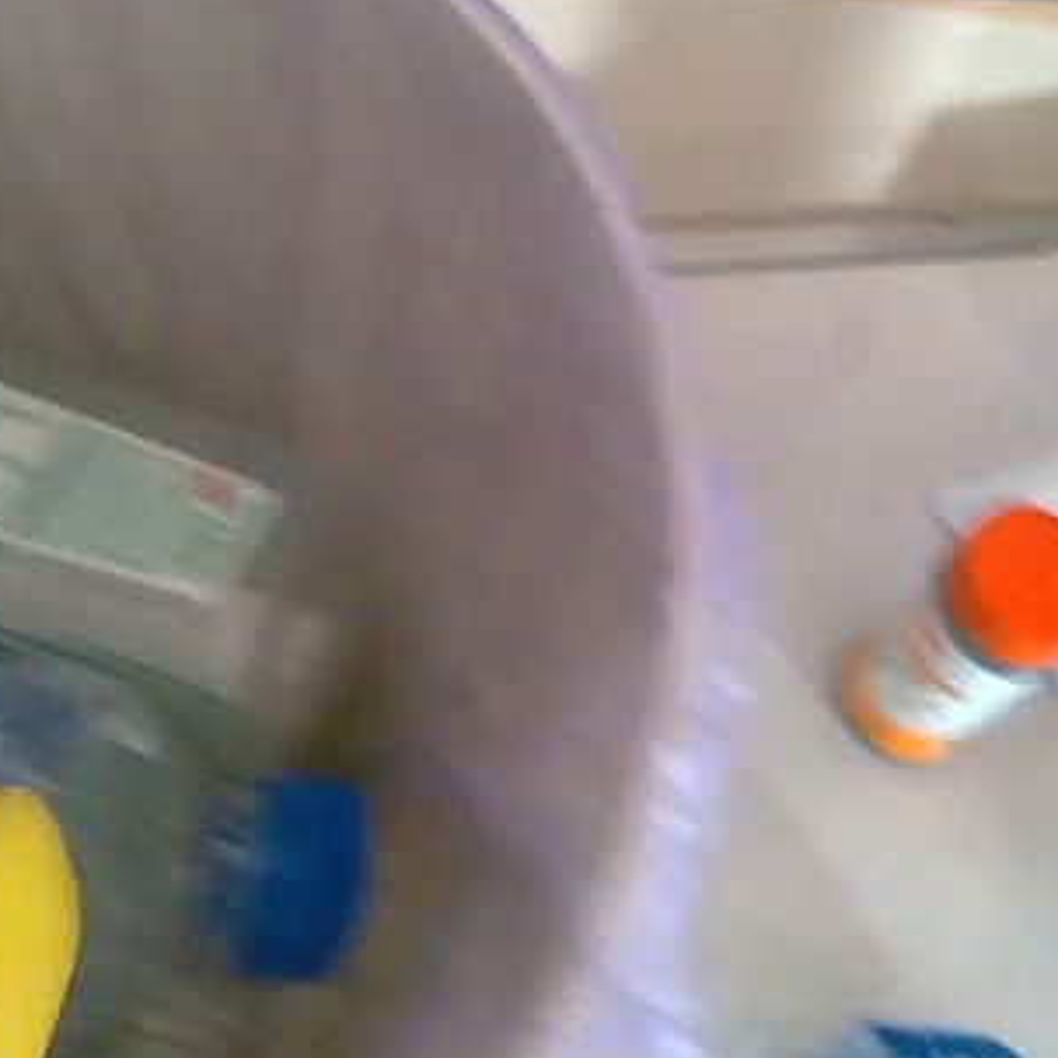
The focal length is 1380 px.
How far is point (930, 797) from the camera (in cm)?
50.4
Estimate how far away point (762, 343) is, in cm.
60.2
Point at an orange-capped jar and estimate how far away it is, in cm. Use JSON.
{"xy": [1021, 602], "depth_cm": 43.2}
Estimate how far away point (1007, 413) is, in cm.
62.8
